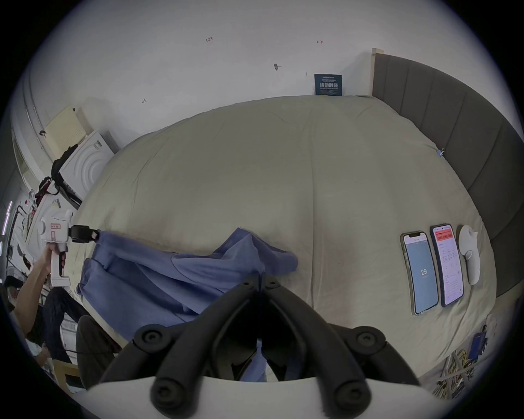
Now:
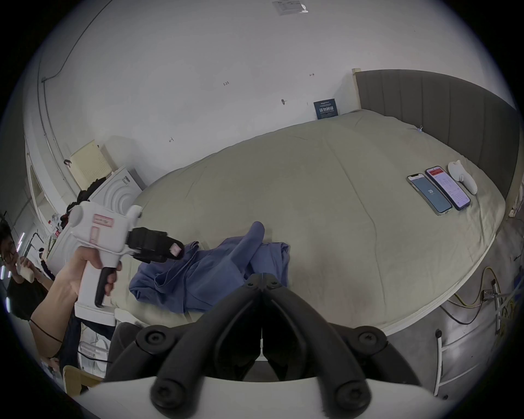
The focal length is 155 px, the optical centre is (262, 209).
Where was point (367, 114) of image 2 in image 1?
[377, 106]
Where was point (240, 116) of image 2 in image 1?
[220, 79]
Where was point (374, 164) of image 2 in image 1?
[364, 196]
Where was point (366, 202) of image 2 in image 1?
[322, 271]
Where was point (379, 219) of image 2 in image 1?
[326, 309]
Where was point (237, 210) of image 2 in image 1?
[164, 226]
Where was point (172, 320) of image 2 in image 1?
[111, 331]
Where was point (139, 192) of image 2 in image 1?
[110, 157]
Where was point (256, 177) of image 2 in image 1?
[200, 176]
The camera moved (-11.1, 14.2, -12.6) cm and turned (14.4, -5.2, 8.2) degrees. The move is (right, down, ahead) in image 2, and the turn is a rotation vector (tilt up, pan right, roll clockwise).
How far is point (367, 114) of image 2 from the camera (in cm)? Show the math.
Match in image 1: (377, 106)
Lens distortion: too large to triangulate
Depth: about 67.8 cm
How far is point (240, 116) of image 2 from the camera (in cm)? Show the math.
Match in image 1: (220, 79)
Lens distortion: too large to triangulate
Depth: about 102.5 cm
